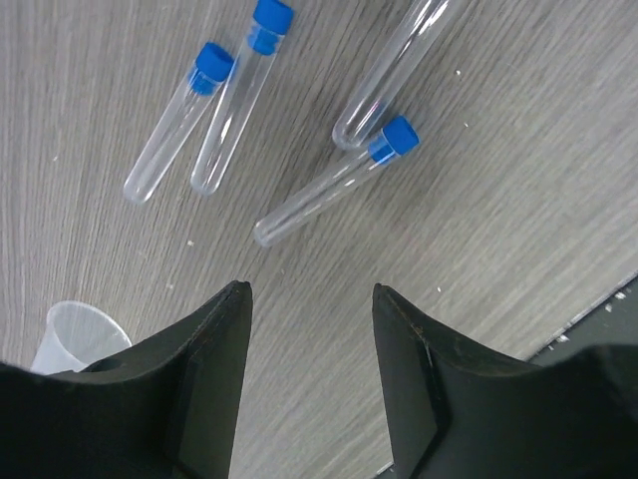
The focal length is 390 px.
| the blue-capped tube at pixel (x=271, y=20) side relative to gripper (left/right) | Left |
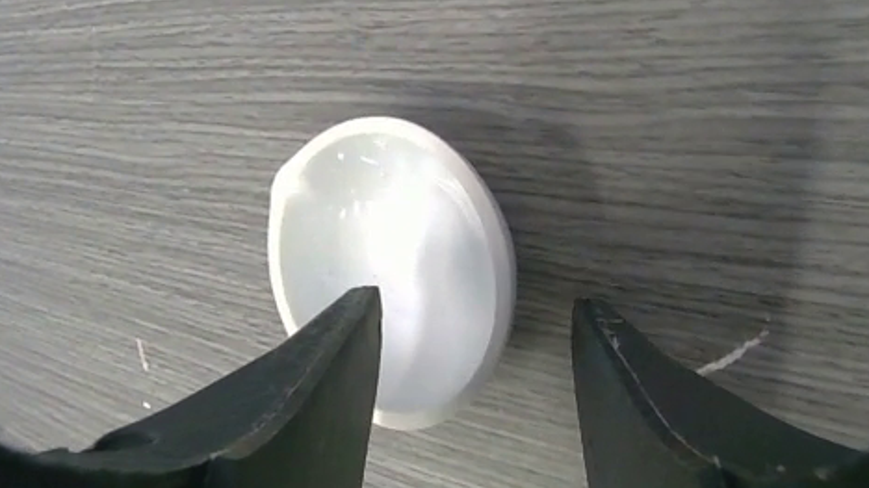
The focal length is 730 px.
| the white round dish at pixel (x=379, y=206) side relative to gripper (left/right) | Left |
